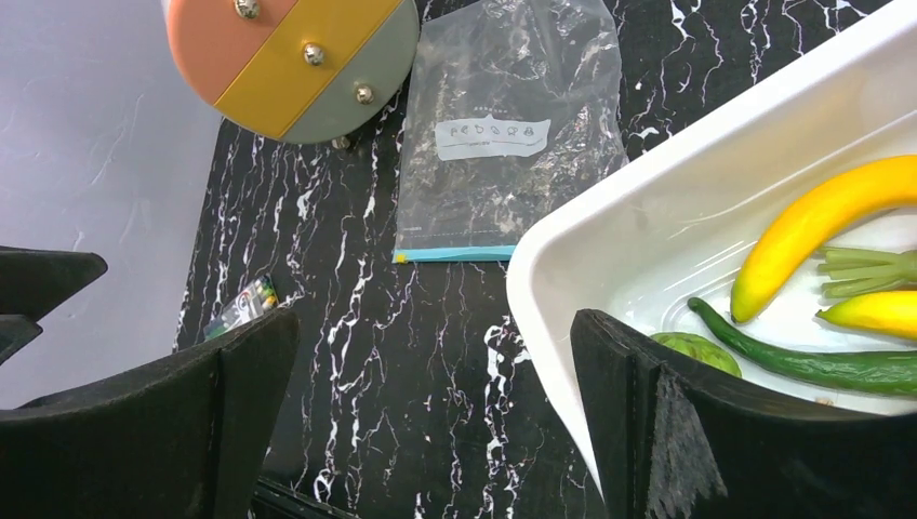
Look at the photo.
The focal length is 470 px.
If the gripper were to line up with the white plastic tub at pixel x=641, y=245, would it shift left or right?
right
